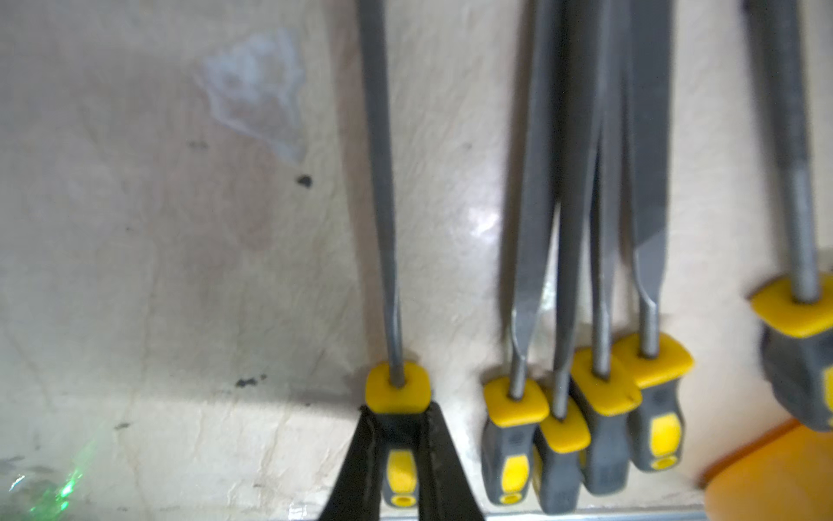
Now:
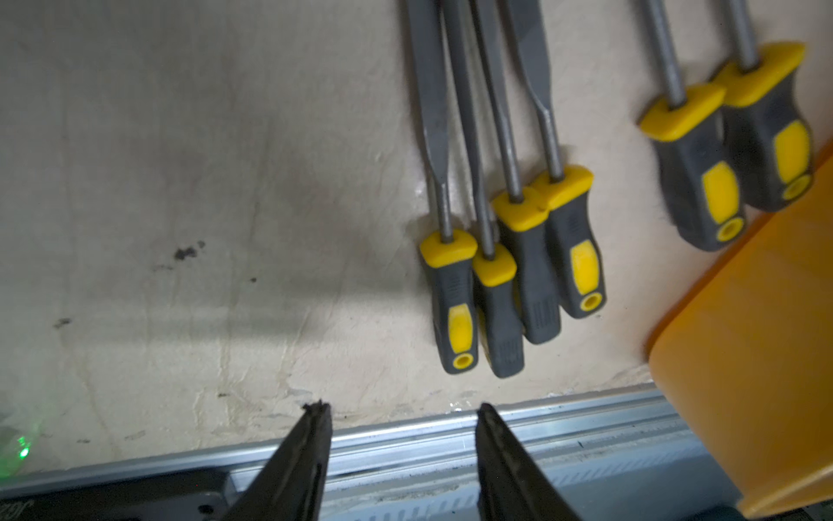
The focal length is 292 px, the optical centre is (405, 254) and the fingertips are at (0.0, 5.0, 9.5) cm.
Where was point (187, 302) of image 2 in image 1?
[240, 417]
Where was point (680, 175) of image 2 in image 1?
[794, 362]
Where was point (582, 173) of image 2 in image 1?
[680, 356]
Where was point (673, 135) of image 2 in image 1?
[797, 333]
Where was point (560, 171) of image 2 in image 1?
[655, 350]
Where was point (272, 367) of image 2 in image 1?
[310, 468]
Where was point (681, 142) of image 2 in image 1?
[806, 339]
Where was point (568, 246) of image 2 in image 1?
[650, 415]
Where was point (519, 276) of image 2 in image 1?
[590, 445]
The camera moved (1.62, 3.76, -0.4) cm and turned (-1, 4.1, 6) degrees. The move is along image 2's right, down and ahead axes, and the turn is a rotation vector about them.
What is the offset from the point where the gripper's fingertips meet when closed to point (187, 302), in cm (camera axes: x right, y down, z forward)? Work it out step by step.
Match in image 1: (240, 417)
Lens distortion: small
With the camera's turn undone = (240, 417) rotated by (1, -4.1, -6) degrees = (232, 435)
Parallax in y = 435 − 302 = 133 px
Pixels from centre = 435 − 254 = 181 px
Depth = (focal length × move down − pixels from centre × move ahead) ÷ parallax = (292 × 3.76 − 181 × (-0.4)) ÷ 133 = (1097.92 − (-72.4)) ÷ 133 = 1170.32 ÷ 133 = 8.8 cm
Right of the camera = (x − centre x) × depth ÷ focal length = (187 − 405) × 8.8 ÷ 292 = -6.6 cm
Down from the camera = (y − centre y) × depth ÷ focal length = (302 − 254) × 8.8 ÷ 292 = 1.4 cm
From the fingertips = (right, down, depth) − fingertips = (-6.6, 1.4, 8.8) − (0.0, 5.0, 9.5) = (-6.6, -3.6, -0.7) cm
Would closing now pinch that exact spot? no
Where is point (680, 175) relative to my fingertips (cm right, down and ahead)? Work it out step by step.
Match in image 1: (794, 362)
Lens distortion: small
With the camera's turn undone = (794, 362) rotated by (1, -4.1, -6) degrees = (747, 311)
Parallax in y = 311 − 175 = 136 px
Pixels from centre = 311 − 254 = 57 px
Depth = (focal length × move down − pixels from centre × move ahead) ÷ parallax = (292 × 3.76 − 57 × (-0.4)) ÷ 136 = (1097.92 − (-22.8)) ÷ 136 = 1120.72 ÷ 136 = 8.2 cm
Right of the camera = (x − centre x) × depth ÷ focal length = (680 − 405) × 8.2 ÷ 292 = 7.7 cm
Down from the camera = (y − centre y) × depth ÷ focal length = (175 − 254) × 8.2 ÷ 292 = -2.2 cm
From the fingertips = (right, down, depth) − fingertips = (7.7, -2.2, 8.2) − (0.0, 5.0, 9.5) = (7.7, -7.2, -1.3) cm
Would closing now pinch that exact spot? no
